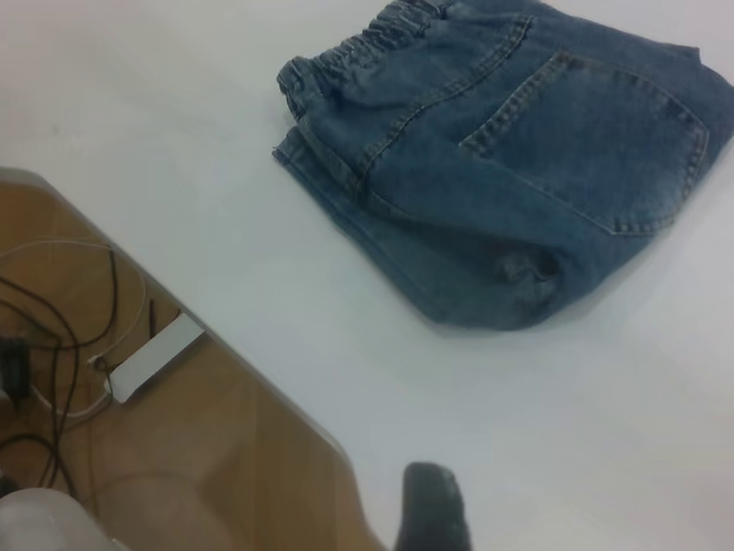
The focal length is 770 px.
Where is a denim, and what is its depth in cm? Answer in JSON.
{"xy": [502, 148], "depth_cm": 47.3}
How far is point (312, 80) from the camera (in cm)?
53.3
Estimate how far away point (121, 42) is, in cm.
63.3
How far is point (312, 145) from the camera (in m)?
0.526
